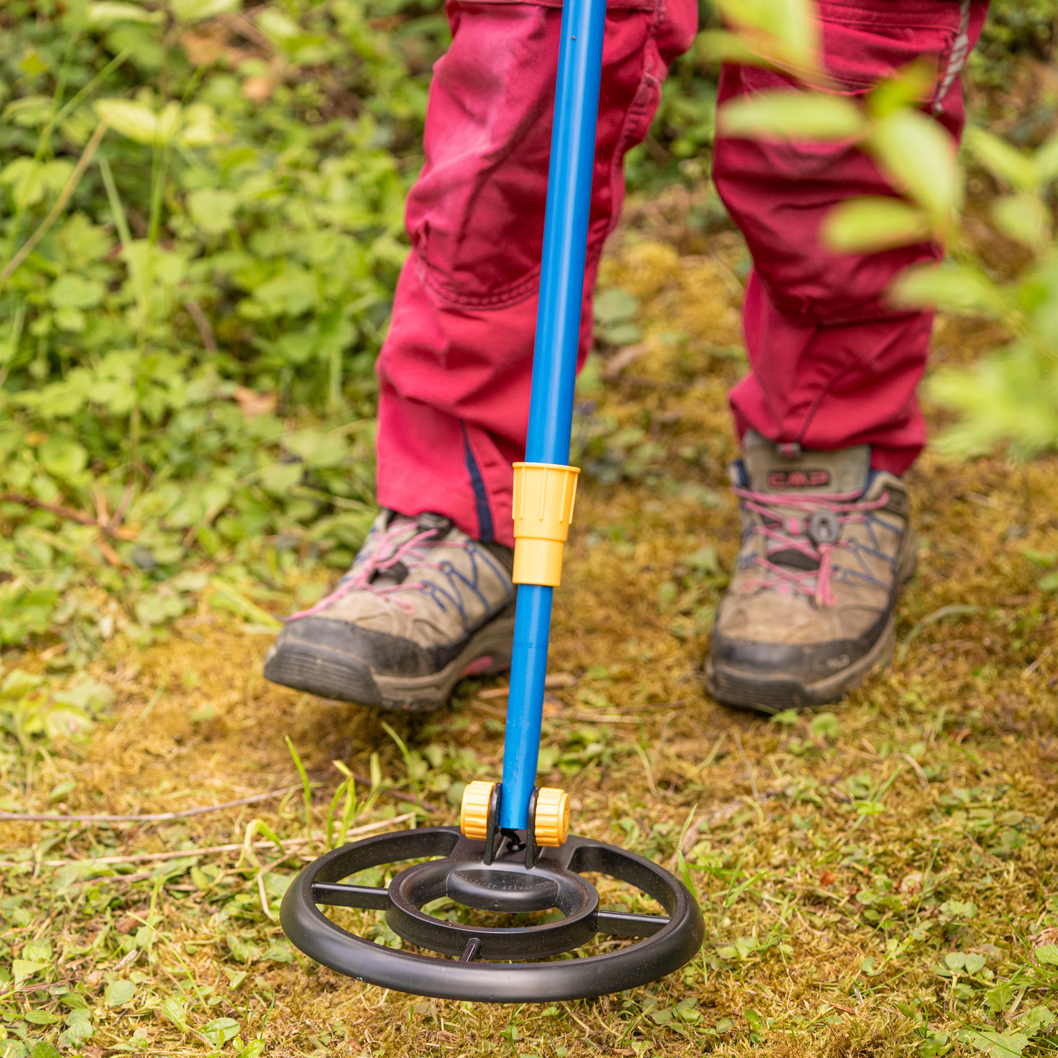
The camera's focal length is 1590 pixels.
### The boot tongue @ <804, 469> is it farther from camera than the surface at <511, 209>?
yep

### what depth is the surface at <874, 377> at
72.5 cm

### the surface at <287, 497> or the surface at <913, 800> nearer to camera
the surface at <913, 800>

### In the actual world, the boot tongue @ <804, 469> is how far from the hiking boot @ <809, 577>?
5.5 cm

### Estimate the distance between the camera and the hiking boot @ <809, 577>.
73.0 cm

### For the log: distance between the surface at <874, 377> and the surface at <913, 800>?
19.6 cm

